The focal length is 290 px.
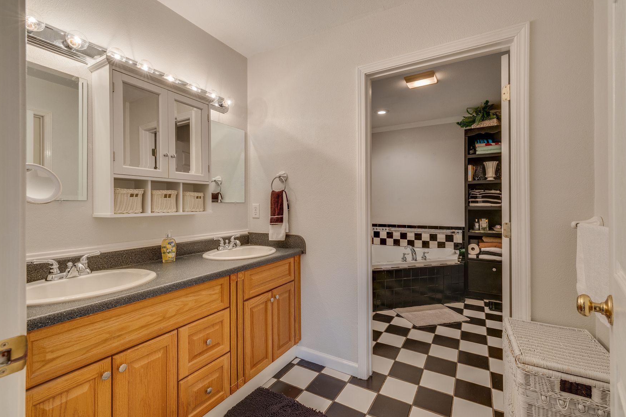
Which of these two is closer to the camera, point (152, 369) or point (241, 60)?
point (152, 369)

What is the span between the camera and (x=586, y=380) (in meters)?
1.04

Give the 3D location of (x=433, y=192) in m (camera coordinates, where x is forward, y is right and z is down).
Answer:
(4.22, 1.74, -0.23)

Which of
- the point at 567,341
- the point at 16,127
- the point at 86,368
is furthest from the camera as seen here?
the point at 567,341

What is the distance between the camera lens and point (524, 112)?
1489 mm

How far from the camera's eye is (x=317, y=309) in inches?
86.0

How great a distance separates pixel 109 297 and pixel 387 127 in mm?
4252

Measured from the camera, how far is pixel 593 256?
113cm

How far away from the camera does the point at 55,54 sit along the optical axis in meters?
1.41

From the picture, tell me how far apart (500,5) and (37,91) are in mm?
2342

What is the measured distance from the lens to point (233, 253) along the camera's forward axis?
218 cm

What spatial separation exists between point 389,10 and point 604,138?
54.5 inches

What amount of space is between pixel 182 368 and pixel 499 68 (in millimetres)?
3330

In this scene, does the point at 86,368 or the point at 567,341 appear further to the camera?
the point at 567,341

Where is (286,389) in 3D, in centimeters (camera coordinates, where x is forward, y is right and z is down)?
(186, -17, 115)

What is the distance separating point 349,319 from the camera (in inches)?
80.4

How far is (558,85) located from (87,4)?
95.3 inches

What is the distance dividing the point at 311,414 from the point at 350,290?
766mm

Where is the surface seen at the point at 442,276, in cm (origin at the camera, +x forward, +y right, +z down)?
(335, 149, 78)

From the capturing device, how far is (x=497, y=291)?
3290 millimetres

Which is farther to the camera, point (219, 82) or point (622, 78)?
point (219, 82)

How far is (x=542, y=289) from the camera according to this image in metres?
1.48

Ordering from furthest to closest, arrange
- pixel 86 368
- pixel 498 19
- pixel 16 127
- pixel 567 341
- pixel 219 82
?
pixel 219 82 > pixel 498 19 > pixel 567 341 > pixel 86 368 > pixel 16 127
